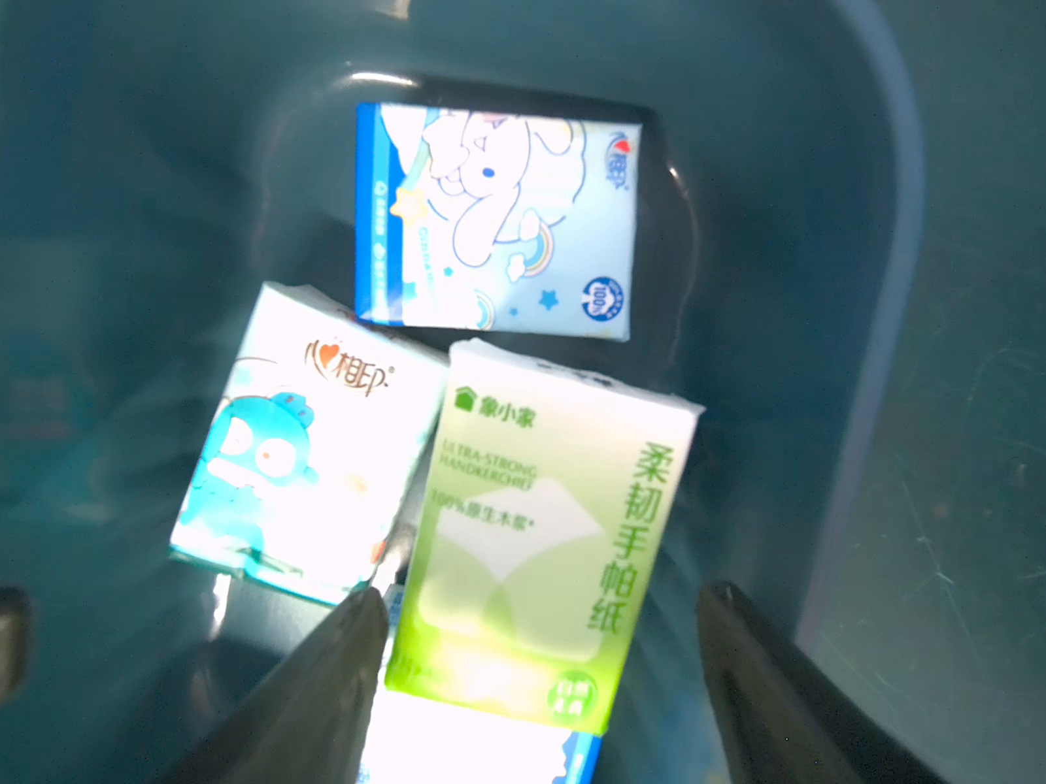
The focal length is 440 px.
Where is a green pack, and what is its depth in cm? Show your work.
Location: (560, 450)
Endpoints: (479, 708), (579, 371)
Size in the image = √((579 − 479)² + (708 − 371)²) = 352 px
True size ≈ 6.8 cm
Depth = focal length × true size ÷ size in the image = 440 × 6.8 ÷ 352 = 8.5 cm
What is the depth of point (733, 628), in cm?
8.4
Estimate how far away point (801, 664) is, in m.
0.072
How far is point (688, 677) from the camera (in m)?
0.120
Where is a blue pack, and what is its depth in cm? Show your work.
Location: (495, 216)
Endpoints: (355, 211), (634, 231)
Size in the image = √((634 − 355)² + (231 − 211)²) = 280 px
True size ≈ 7.0 cm
Depth = focal length × true size ÷ size in the image = 440 × 7.0 ÷ 280 = 11.0 cm
